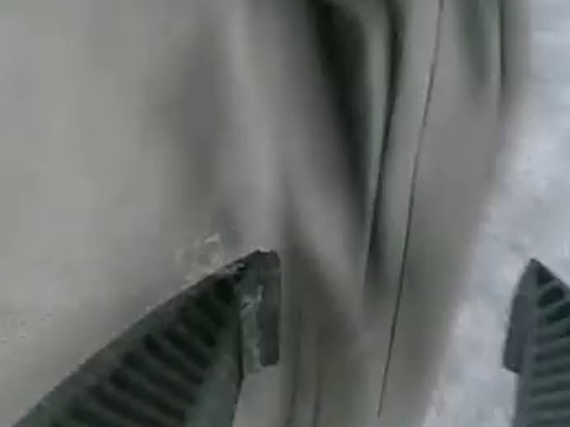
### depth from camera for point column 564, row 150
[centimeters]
19.3cm

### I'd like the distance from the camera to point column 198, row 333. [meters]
0.109m

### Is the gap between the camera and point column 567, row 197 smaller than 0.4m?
yes

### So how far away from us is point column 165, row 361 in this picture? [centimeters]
10.2cm

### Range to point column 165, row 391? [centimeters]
9.7cm

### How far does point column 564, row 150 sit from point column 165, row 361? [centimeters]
13.3cm

